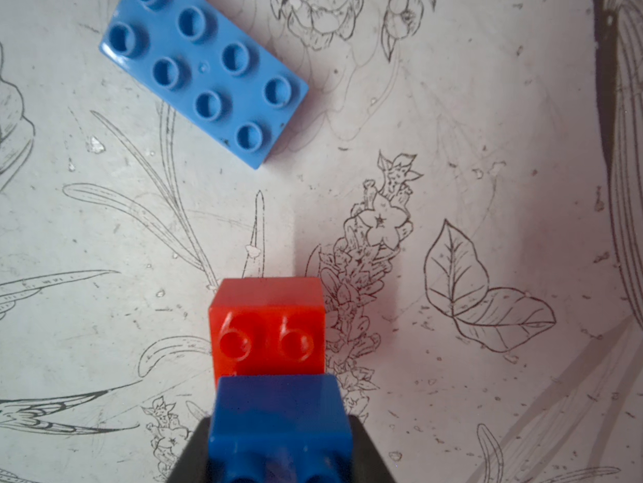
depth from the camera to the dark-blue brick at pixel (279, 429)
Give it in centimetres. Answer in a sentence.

Looking through the camera, the dark-blue brick at pixel (279, 429) is about 7.8 centimetres away.

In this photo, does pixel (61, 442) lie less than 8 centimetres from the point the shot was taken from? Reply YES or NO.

NO

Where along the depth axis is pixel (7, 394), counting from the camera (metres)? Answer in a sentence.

Relative to the camera, pixel (7, 394) sits at a depth of 0.159 metres.

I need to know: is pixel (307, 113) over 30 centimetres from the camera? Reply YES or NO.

NO

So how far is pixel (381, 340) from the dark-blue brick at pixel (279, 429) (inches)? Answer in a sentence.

Going straight from pixel (381, 340) to the dark-blue brick at pixel (279, 429) covers 3.6 inches.

